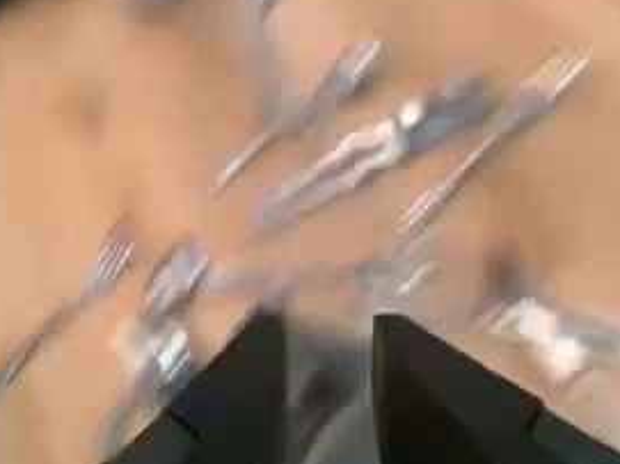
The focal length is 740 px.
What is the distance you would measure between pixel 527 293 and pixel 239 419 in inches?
19.21

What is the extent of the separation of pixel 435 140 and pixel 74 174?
0.32 m

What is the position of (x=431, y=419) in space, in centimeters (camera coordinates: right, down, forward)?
(1.3, 2.0, 8.2)

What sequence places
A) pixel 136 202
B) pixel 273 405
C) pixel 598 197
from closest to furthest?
1. pixel 273 405
2. pixel 598 197
3. pixel 136 202

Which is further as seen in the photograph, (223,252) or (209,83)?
(209,83)

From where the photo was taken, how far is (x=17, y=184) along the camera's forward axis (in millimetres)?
669

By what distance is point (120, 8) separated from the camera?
0.74m

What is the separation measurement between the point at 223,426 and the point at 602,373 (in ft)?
1.58

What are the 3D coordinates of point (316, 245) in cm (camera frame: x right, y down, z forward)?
(0.4, 1.1, 58.2)

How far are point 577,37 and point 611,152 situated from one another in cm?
11.0

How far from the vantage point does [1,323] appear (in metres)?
0.61

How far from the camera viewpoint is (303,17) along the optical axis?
686 millimetres

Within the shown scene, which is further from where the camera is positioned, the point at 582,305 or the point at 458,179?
the point at 458,179

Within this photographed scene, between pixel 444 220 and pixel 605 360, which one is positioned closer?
pixel 605 360

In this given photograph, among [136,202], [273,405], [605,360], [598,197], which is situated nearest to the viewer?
[273,405]

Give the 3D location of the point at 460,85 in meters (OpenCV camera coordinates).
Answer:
(0.123, -0.120, 0.620)

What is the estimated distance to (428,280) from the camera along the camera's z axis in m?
0.55

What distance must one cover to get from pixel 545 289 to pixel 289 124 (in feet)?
0.81

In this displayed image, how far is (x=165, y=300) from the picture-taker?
1.912 feet

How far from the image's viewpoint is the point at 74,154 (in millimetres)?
671

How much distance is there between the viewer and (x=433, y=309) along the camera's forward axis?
1.777 ft

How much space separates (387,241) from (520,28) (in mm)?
220

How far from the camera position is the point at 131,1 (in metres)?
0.74
